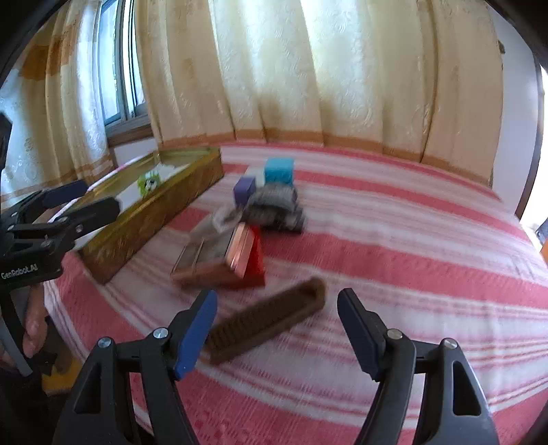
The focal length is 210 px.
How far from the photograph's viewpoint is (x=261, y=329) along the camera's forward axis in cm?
13.1

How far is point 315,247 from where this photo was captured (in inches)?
8.28

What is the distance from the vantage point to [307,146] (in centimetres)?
48.9

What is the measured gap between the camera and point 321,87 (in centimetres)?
40.4

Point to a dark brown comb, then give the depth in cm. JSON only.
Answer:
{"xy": [265, 320], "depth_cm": 13.6}

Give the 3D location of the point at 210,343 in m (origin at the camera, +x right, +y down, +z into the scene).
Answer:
(-0.044, 0.072, 0.123)

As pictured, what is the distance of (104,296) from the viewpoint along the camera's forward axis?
0.16m

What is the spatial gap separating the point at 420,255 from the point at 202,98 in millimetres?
626

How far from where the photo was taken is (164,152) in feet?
1.30

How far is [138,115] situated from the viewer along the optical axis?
0.73 metres

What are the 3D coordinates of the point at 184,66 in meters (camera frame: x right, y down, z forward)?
(-0.268, -0.490, 0.416)

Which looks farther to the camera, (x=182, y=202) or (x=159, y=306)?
(x=182, y=202)

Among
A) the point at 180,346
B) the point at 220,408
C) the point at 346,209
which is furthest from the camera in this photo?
the point at 346,209

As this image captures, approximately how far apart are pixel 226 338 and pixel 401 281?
0.16m

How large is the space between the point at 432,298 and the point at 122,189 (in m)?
0.52

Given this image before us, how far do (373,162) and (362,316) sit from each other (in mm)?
421

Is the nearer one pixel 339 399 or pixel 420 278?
pixel 339 399

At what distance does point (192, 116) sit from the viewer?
1.740 ft
